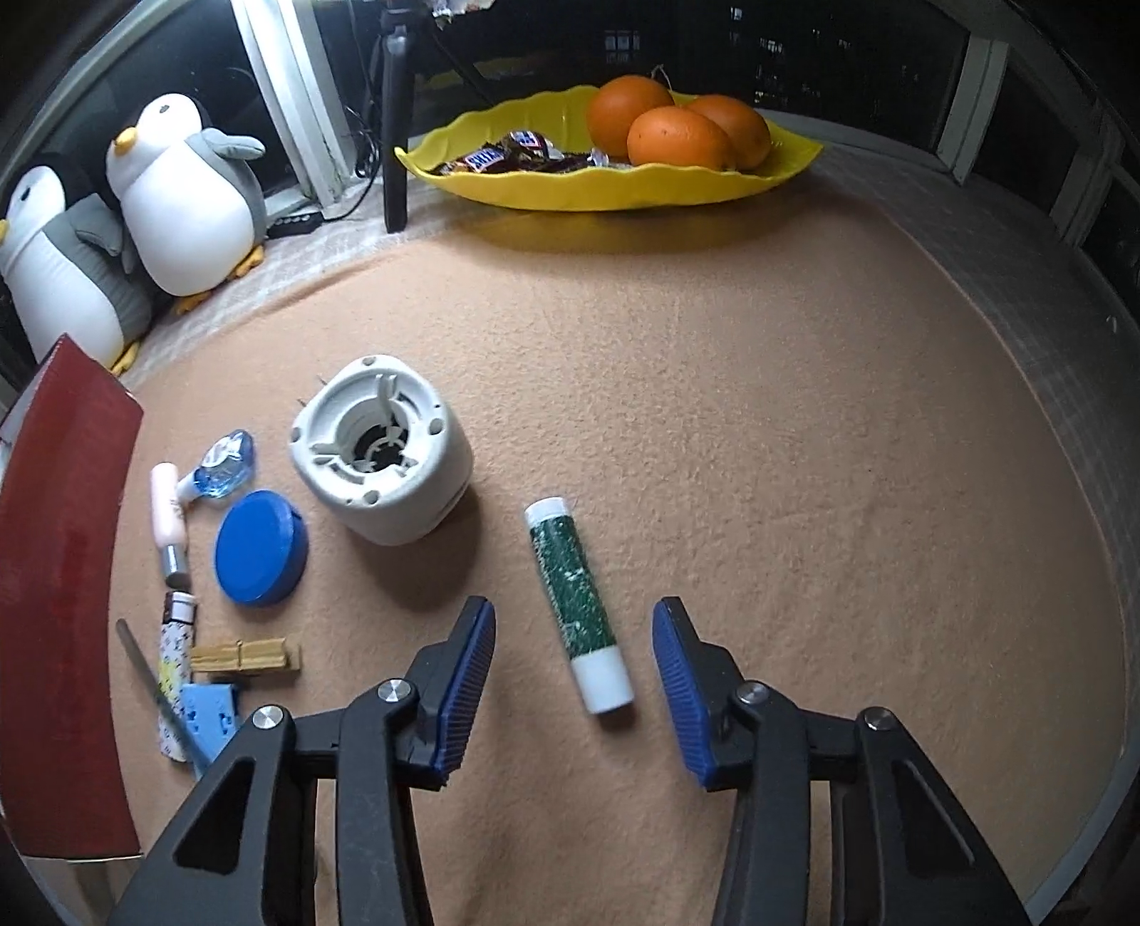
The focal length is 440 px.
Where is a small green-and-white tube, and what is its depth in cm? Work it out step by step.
Position in the image: (588, 638)
Edge pixels: (554, 612), (599, 597)
Size in pixels = sqrt((599 - 554)^2 + (612 - 597)^2) = 47 px
True size ≈ 1.5 cm
Depth = focal length * true size / size in pixels = 440 * 1.5 / 47 = 14.0 cm
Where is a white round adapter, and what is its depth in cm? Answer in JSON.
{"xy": [377, 445], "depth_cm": 14.7}
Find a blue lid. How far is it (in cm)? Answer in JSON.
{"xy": [263, 538], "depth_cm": 14.9}
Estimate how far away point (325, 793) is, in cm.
11.7
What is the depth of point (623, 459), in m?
0.171
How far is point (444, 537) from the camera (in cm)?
16.1
